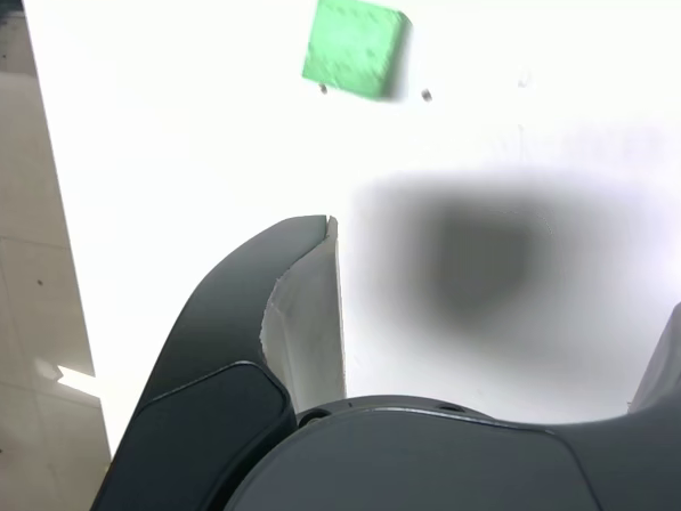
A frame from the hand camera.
### Is it the spot at pixel (53, 71) or the green cube at pixel (355, 46) that's closer to the camera?
green cube at pixel (355, 46)

### Is it the spot at pixel (609, 268) or the spot at pixel (56, 428) that's closer to the camera?
spot at pixel (609, 268)

### Is it the spot at pixel (414, 266) or the spot at pixel (69, 348) that's closer to the camera?
spot at pixel (414, 266)

